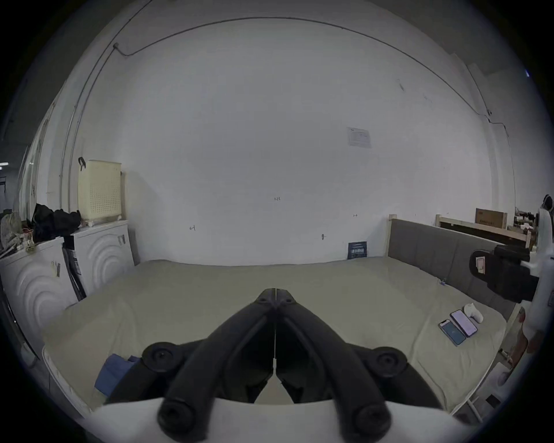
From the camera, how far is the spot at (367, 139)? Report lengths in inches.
About 42.9 in.
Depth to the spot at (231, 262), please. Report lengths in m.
About 1.163 m.
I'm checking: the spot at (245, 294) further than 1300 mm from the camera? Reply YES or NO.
NO.
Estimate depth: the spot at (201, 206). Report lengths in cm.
About 110.4 cm.
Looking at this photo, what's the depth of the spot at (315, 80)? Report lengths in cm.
About 99.6 cm.
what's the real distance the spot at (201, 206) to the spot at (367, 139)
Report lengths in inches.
About 54.8 in.
